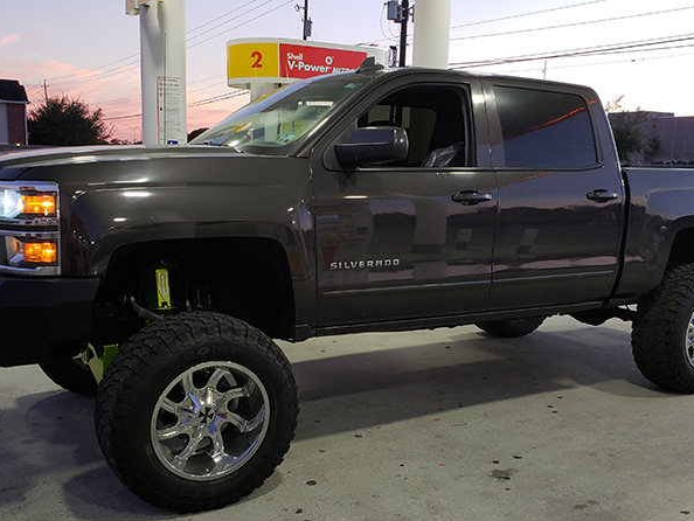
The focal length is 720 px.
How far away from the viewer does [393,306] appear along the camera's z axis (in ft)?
12.0

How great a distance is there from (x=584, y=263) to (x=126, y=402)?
276cm

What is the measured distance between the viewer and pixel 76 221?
2.82m

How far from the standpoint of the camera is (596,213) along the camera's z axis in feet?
14.0

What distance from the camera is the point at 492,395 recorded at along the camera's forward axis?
4720 millimetres

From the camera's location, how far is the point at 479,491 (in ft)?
10.7

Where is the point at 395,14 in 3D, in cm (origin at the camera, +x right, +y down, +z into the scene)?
(216, -1093, 3224)

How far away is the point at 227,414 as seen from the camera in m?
3.14

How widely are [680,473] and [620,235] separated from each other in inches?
59.4

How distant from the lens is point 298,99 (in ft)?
13.0

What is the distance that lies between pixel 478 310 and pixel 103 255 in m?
2.06

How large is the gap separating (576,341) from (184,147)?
420 centimetres

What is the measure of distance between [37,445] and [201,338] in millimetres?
1378

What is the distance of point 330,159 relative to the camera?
134 inches

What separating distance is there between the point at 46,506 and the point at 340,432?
1577 millimetres

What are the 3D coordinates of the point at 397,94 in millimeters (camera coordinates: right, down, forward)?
(277, -905, 3928)

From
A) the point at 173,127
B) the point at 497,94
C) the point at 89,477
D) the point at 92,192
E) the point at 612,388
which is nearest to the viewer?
the point at 92,192

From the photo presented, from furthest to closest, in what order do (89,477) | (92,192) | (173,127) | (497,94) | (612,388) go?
(173,127), (612,388), (497,94), (89,477), (92,192)

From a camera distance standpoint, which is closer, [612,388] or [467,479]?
[467,479]

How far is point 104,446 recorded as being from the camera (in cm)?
290

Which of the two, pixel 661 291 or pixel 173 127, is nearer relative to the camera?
pixel 661 291

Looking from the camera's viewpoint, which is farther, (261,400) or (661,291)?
(661,291)

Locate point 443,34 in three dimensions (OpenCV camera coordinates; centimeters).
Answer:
(155, -364, 1165)
